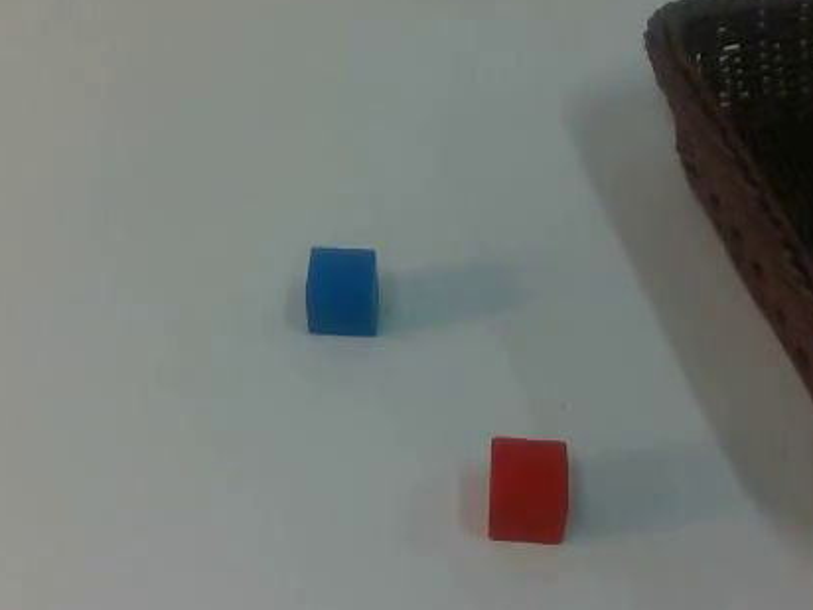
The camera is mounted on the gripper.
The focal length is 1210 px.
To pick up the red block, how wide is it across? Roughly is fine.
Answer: 1 inch
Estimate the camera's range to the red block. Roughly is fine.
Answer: 18 inches
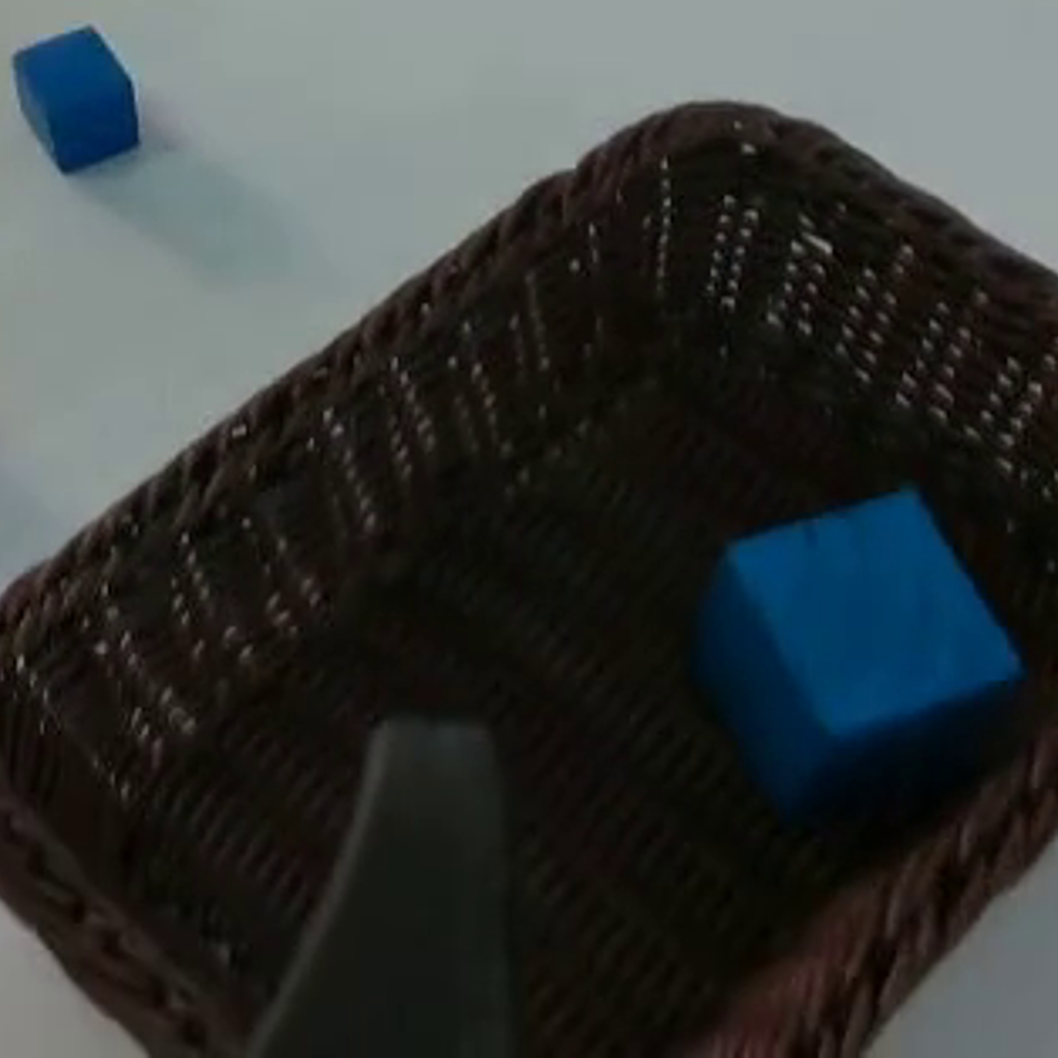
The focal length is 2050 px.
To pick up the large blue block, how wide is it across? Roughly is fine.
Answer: 3 inches
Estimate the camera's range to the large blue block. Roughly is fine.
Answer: 18 inches
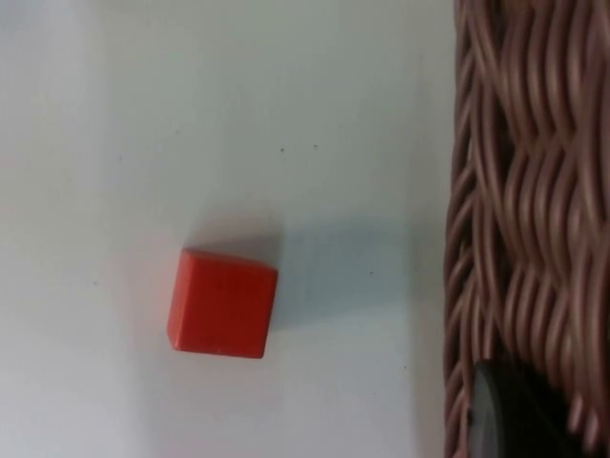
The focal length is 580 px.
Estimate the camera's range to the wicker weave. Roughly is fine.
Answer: 5 inches
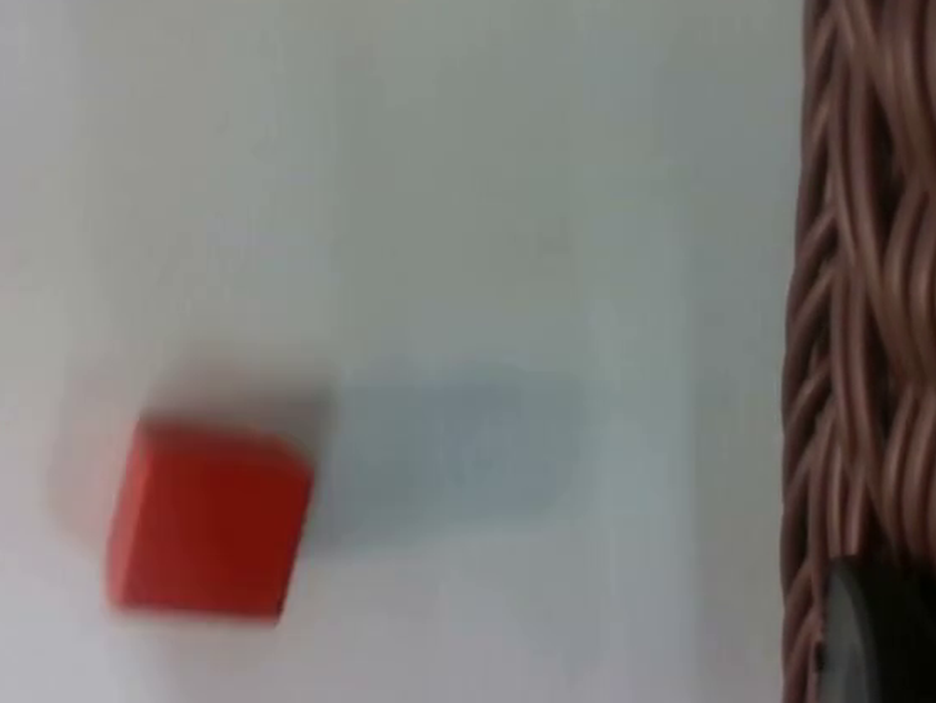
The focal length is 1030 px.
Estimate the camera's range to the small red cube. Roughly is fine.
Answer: 7 inches
